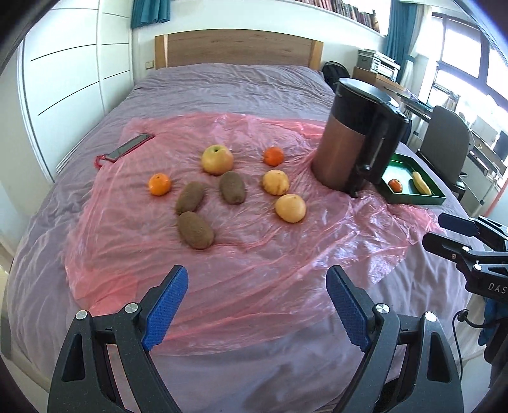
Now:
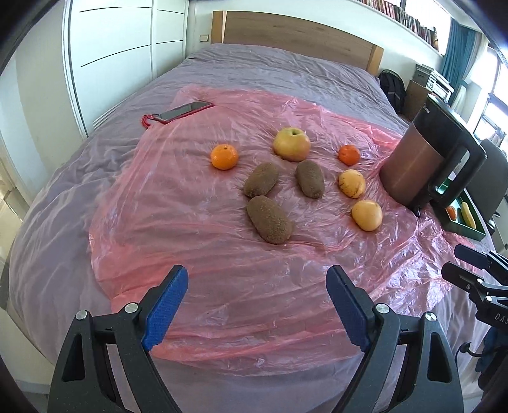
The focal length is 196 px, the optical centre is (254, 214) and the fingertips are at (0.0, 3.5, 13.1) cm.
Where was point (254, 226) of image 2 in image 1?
[184, 238]
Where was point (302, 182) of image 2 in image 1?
[224, 192]
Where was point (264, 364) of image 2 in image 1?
[195, 346]
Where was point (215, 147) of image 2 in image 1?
[151, 178]
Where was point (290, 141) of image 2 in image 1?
[212, 158]
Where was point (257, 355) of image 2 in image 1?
[190, 339]
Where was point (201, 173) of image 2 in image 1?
[142, 202]
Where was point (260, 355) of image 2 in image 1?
[192, 338]
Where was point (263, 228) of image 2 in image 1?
[189, 238]
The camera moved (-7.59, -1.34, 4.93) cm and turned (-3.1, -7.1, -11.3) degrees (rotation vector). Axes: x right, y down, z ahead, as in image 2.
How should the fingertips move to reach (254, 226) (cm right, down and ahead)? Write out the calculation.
Match in image 1: (184, 238)
Lens distortion: too large to triangulate
Estimated depth ≈ 25.3 cm
Right of the camera = (x - centre x) · depth / focal length = (254 - 254) · 25.3 / 196 = 0.0 cm
Down from the camera = (y - centre y) · depth / focal length = (226 - 214) · 25.3 / 196 = 1.5 cm
Offset = (right, down, depth) - fingertips = (0.0, 1.5, 25.3) - (0.0, 3.5, 13.1) = (0.0, -2.0, 12.2) cm
Between the fingers? no
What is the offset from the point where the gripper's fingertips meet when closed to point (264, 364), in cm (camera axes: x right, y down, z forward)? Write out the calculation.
Match in image 1: (195, 346)
Lens distortion: too large to triangulate
Estimated depth ≈ 13.6 cm
Right of the camera ≈ 0.9 cm
Down from the camera ≈ 13.3 cm
Offset = (right, down, depth) - fingertips = (0.9, 13.3, 13.6) - (0.0, 3.5, 13.1) = (0.9, 9.8, 0.5) cm
Between the fingers? no
